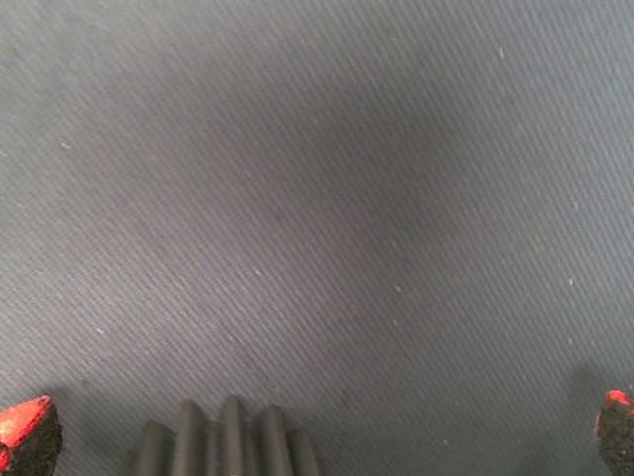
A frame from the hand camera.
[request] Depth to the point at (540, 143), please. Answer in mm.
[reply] Around 105 mm.
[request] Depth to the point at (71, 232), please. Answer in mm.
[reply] Around 94 mm.
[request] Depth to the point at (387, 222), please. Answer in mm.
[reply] Around 103 mm.
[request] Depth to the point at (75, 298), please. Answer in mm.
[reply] Around 97 mm.
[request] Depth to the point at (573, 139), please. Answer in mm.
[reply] Around 106 mm.
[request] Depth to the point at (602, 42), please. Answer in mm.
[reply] Around 102 mm.
